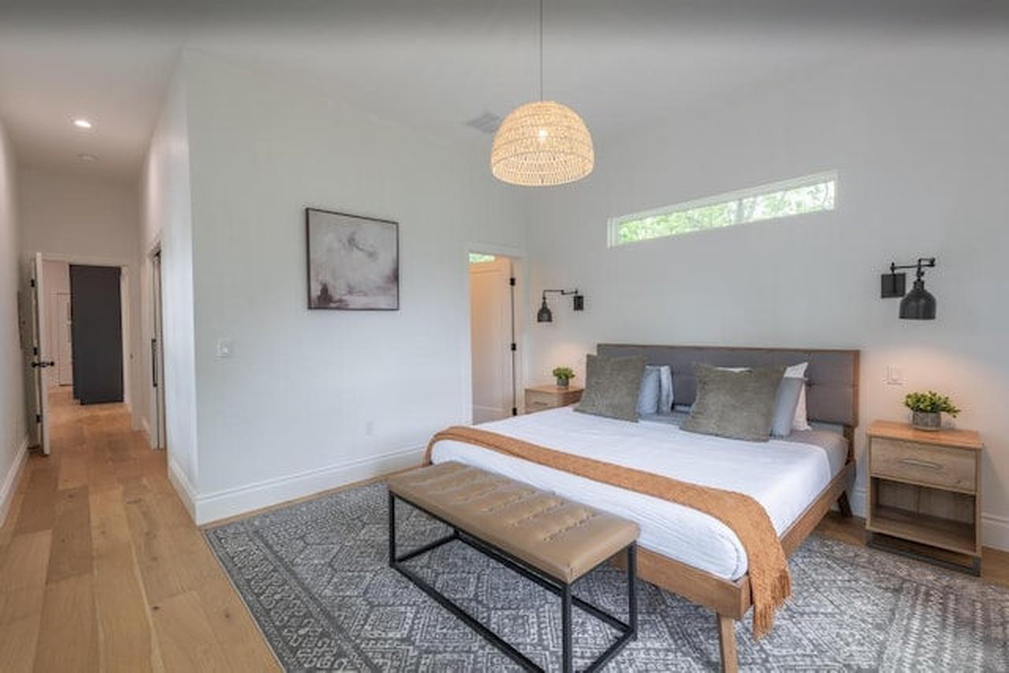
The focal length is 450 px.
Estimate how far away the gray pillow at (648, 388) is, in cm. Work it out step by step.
Opposite edges: (652, 365), (647, 416)
Real span: about 40.7 cm
Apparent span = sqrt((652 - 647)^2 + (416 - 365)^2) = 51 px
Distance = focal length * real span / apparent span = 450 * 40.7 / 51 = 359.1 cm
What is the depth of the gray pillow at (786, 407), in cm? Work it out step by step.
Opposite edges: (793, 377), (778, 438)
Real span: about 40.5 cm
Apparent span = sqrt((793 - 778)^2 + (438 - 377)^2) = 63 px
Distance = focal length * real span / apparent span = 450 * 40.5 / 63 = 289.3 cm
